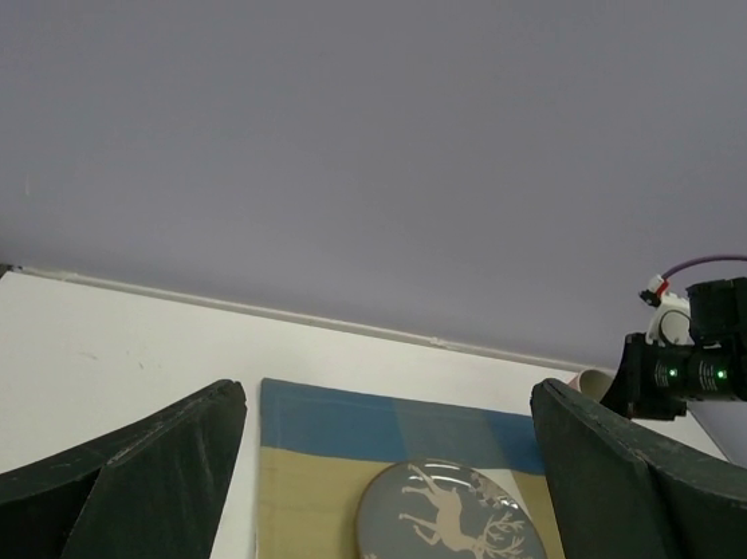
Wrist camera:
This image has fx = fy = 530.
**Question:** tcp to the plate at pixel (x=451, y=551) along the approach axis, how far
(in metres) Leave out the unit. Write none for anything that's not in the picture.
**Answer:** 0.080

